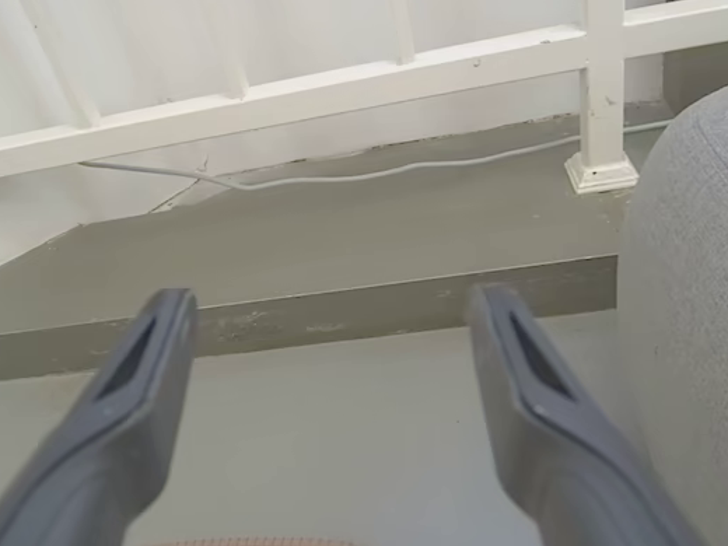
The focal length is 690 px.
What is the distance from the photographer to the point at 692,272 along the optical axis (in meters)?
0.376

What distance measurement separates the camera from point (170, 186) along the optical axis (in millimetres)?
1038

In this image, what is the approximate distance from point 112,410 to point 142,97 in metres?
1.019

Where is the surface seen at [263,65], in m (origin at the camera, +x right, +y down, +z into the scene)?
(-0.145, -0.304, 0.982)

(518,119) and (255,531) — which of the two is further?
(518,119)

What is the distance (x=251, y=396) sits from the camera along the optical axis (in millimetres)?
745

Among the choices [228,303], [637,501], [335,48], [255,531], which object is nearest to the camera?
[637,501]

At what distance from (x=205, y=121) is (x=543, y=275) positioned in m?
0.413

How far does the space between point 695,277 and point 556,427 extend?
1.074ft

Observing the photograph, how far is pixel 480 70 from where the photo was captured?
0.737 meters

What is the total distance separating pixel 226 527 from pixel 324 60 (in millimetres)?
649

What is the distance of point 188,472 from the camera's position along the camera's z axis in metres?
0.672

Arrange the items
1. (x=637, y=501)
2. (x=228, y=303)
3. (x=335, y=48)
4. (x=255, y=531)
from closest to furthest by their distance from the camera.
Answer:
1. (x=637, y=501)
2. (x=255, y=531)
3. (x=228, y=303)
4. (x=335, y=48)

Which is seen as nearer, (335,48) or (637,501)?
(637,501)

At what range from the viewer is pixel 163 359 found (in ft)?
0.295

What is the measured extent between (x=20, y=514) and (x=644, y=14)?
2.559 ft

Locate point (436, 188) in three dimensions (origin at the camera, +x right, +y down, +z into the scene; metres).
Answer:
(0.093, -0.109, 0.890)

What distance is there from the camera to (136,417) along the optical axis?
8.0cm

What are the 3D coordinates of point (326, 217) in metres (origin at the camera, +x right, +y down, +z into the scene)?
(-0.048, -0.072, 0.888)

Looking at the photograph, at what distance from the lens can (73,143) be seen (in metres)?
0.802

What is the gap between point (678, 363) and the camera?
38.7 centimetres

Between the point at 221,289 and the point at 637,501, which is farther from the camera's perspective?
the point at 221,289

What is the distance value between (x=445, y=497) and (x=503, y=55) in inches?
17.61
